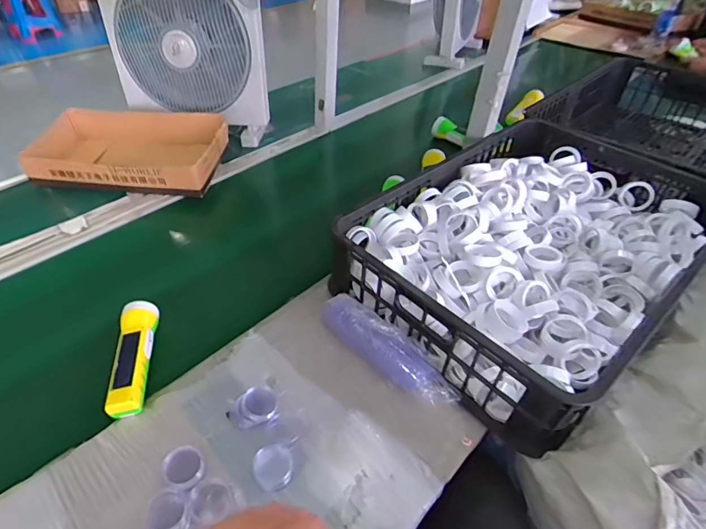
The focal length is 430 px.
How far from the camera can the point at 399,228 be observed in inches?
28.02

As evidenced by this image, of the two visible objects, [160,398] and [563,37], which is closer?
[160,398]

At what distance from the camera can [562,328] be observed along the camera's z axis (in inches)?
24.50

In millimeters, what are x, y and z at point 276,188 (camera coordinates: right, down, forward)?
(-229, -222, 1238)

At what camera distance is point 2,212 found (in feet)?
2.923

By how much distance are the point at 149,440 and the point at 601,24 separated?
2.143 meters

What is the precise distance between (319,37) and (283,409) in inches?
33.92

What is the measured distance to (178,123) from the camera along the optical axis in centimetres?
100.5

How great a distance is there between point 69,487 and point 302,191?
937 millimetres

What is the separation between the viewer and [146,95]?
103.0 centimetres

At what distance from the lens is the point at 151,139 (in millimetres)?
1027

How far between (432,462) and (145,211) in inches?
28.72

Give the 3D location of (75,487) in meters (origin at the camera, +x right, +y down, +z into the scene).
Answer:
(-0.318, 0.255, 0.467)

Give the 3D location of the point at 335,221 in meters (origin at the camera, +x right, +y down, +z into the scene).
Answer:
(-0.029, -0.065, 0.646)

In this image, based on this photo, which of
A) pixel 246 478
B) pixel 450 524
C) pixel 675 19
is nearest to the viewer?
pixel 246 478

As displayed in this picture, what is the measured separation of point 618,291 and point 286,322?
50.2 cm

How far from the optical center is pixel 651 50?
1.672 m

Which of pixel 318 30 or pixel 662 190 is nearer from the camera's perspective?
pixel 662 190

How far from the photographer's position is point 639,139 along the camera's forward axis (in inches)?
44.24

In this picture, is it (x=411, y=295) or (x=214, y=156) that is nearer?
(x=411, y=295)

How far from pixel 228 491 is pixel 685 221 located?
0.791 m

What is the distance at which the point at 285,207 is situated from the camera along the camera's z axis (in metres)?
1.274

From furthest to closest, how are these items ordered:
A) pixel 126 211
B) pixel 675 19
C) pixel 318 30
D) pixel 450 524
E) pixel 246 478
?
pixel 675 19, pixel 318 30, pixel 126 211, pixel 450 524, pixel 246 478
